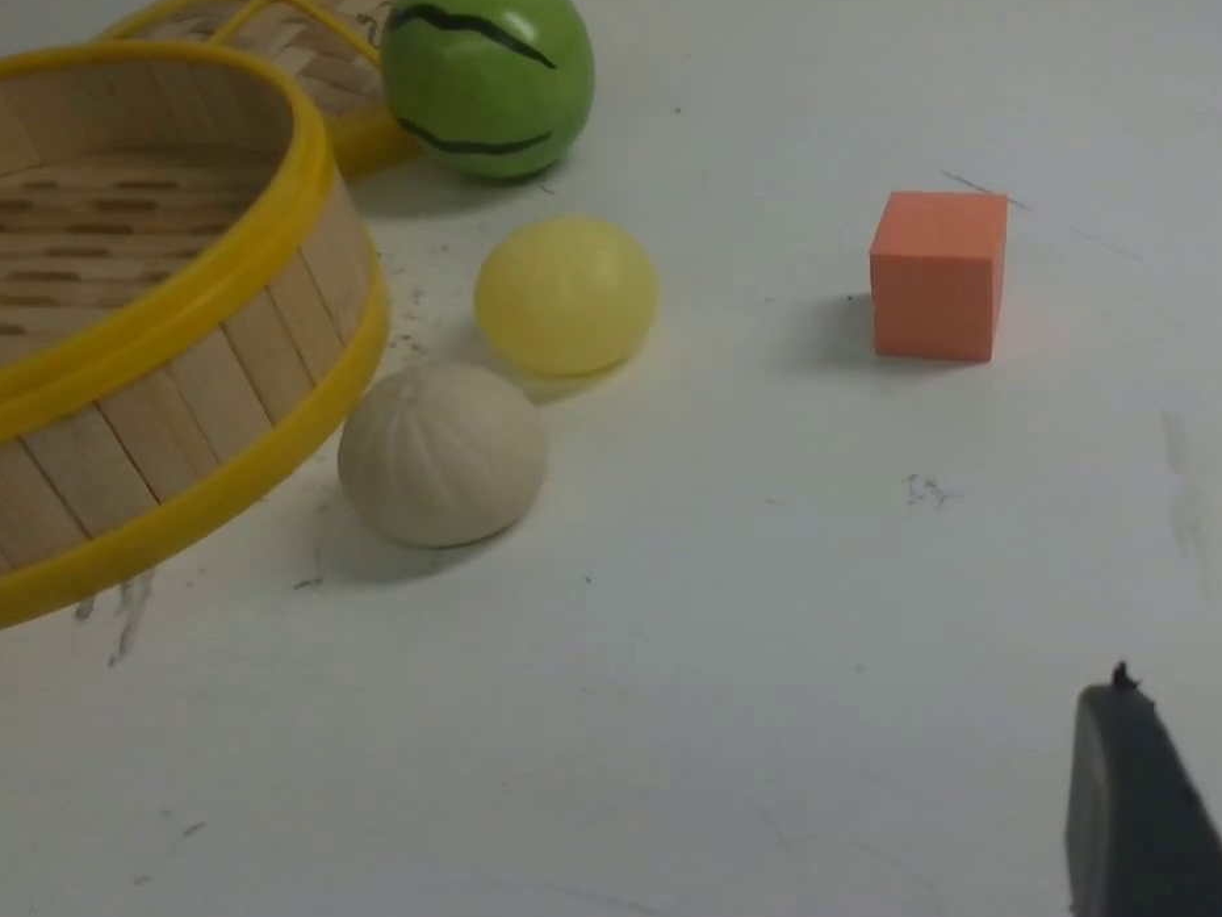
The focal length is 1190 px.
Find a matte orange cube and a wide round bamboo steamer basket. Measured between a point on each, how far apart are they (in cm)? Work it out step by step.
Matte orange cube: at (938, 248), depth ≈ 32.8 cm
Wide round bamboo steamer basket: at (67, 209), depth ≈ 41.3 cm
Gap across the image ≈ 29.1 cm
Depth gap = 41.3 − 32.8 = 8.5 cm
Total distance = √(gap across the image² + depth gap²) = √(29.1² + 8.5²) = 30.3 cm
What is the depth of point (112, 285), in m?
0.374
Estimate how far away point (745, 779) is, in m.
0.255
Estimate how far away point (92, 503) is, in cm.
30.3
